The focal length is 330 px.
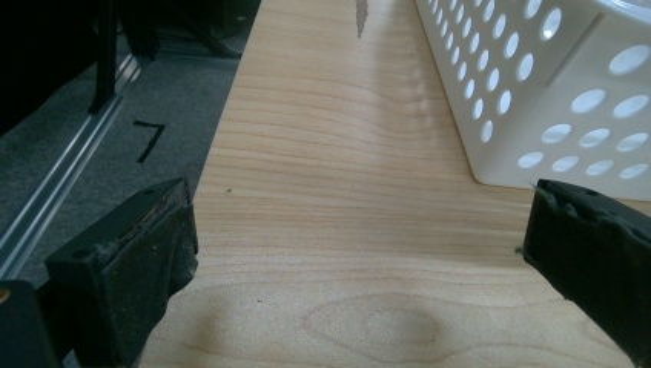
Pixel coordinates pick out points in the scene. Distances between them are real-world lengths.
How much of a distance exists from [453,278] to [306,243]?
5.5cm

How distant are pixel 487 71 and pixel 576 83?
0.044m

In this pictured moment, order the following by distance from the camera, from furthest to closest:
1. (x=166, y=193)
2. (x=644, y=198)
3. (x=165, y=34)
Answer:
(x=165, y=34) → (x=644, y=198) → (x=166, y=193)

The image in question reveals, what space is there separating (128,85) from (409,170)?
1270 millimetres

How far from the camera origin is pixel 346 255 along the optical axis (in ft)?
0.401

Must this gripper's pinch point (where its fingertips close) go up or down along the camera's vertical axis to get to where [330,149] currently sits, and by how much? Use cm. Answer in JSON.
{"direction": "up", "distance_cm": 2.4}

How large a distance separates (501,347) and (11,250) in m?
0.997

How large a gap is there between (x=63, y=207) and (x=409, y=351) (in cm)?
99.5

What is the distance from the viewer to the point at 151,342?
0.096m

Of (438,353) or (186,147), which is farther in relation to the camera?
(186,147)

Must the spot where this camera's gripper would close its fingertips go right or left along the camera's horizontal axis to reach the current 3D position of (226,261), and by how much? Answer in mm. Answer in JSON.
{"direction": "left", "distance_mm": 44}

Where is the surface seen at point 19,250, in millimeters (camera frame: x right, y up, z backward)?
(-692, -150, -747)

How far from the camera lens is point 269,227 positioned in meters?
0.125

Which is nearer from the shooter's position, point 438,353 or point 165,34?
point 438,353

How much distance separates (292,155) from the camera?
15.0 cm

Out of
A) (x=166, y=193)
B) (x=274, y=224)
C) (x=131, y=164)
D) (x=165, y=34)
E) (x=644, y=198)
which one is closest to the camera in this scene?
(x=166, y=193)

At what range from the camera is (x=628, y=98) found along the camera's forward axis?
4.24 inches

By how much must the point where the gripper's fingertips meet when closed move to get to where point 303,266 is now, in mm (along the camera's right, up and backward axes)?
(-17, -21, -4)

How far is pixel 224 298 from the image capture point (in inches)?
4.23

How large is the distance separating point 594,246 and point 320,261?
7.8cm

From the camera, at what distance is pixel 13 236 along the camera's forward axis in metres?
0.762

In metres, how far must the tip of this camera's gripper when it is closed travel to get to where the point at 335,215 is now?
0.020

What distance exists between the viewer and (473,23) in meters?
0.159

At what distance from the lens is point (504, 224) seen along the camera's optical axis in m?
0.139

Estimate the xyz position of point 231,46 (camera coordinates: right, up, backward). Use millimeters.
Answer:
(-374, 544, -1312)

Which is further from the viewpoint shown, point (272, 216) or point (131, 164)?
point (131, 164)

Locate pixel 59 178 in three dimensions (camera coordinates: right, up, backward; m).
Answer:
(-0.707, 0.015, -0.877)
